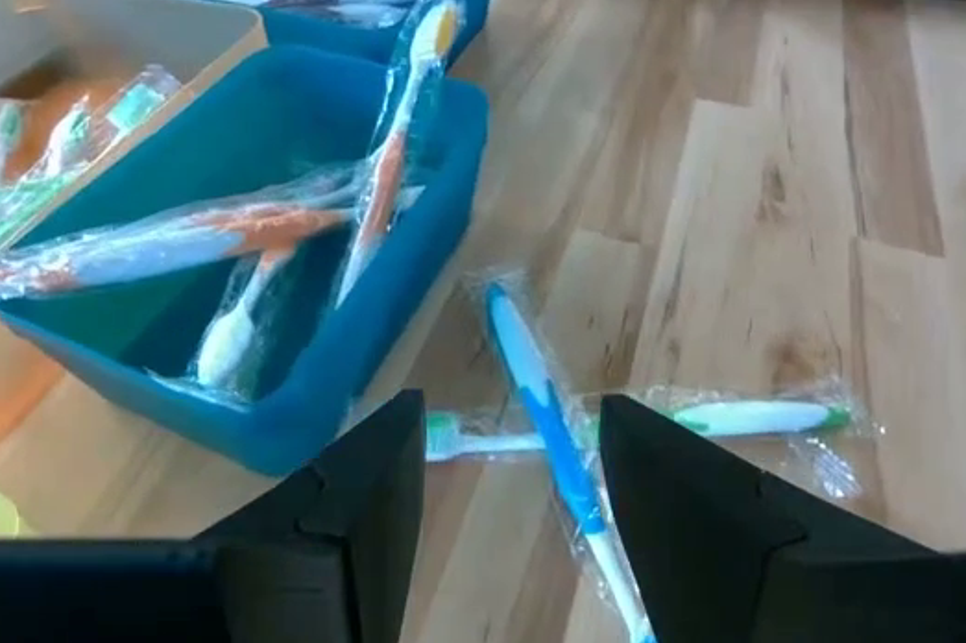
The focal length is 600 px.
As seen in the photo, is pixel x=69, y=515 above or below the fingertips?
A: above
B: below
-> B: below
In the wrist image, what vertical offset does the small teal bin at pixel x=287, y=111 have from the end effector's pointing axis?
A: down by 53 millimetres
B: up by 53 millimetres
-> B: up by 53 millimetres
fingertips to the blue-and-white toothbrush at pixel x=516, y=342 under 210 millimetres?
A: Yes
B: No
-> A: Yes
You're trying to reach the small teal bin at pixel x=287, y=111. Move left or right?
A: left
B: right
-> A: left
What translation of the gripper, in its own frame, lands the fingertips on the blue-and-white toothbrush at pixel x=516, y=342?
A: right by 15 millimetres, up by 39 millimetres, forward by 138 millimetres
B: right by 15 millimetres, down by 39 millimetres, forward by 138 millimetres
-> B: right by 15 millimetres, down by 39 millimetres, forward by 138 millimetres
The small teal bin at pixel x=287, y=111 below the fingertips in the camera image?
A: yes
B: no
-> B: no
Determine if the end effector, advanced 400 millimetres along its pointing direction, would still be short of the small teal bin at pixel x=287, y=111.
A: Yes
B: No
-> B: No
